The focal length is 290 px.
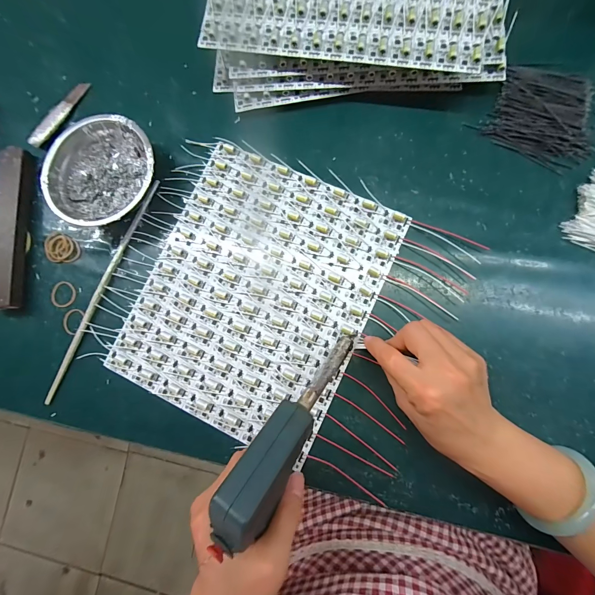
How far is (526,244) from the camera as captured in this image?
0.306 meters

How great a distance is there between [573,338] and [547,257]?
0.272 ft

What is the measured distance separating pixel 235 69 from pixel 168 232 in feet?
0.642

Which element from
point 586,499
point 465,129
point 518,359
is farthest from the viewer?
point 465,129

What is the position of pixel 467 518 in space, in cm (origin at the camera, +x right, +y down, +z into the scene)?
(15.9, 20.7, 27.6)

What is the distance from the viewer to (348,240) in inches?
12.65

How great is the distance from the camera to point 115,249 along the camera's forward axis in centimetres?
35.0

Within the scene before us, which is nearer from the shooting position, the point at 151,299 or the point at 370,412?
the point at 370,412

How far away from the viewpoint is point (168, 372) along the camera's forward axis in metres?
0.323

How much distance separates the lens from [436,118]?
1.097 ft

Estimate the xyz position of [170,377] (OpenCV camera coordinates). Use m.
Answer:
(-0.139, 0.088, 0.322)

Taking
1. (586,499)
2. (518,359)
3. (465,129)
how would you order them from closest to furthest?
(586,499) → (518,359) → (465,129)

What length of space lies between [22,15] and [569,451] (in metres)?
0.794

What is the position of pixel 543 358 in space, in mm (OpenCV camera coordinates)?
(242, 60, 290)

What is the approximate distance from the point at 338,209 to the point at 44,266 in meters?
0.358

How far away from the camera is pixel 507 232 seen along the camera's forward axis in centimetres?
31.1

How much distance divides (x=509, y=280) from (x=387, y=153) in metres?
0.187

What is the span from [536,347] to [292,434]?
0.860ft

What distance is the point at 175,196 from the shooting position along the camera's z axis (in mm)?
351

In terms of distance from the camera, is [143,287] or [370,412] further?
[143,287]

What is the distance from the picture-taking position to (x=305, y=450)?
0.986 ft

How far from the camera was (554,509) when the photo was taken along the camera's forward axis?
219mm

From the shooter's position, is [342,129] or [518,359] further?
[342,129]
